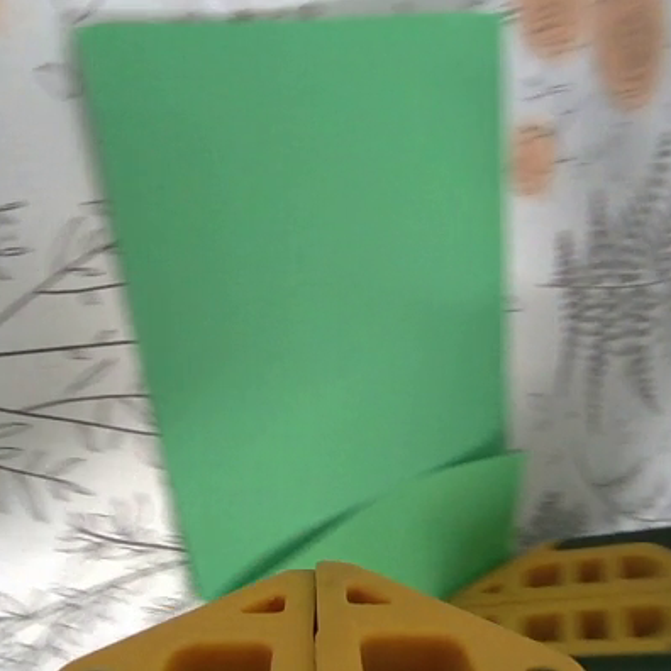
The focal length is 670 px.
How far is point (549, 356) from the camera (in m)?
0.194
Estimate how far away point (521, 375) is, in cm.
18.7
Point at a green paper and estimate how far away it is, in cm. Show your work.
Location: (300, 170)
Edge pixels: (288, 23), (301, 536)
Size in pixels = sqrt((301 - 288)**2 + (536 - 23)**2) = 513 px
Real size ~ 10.4 cm
Distance = focal length * real size / size in pixels = 670 * 10.4 / 513 = 13.6 cm
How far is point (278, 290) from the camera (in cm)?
13.2
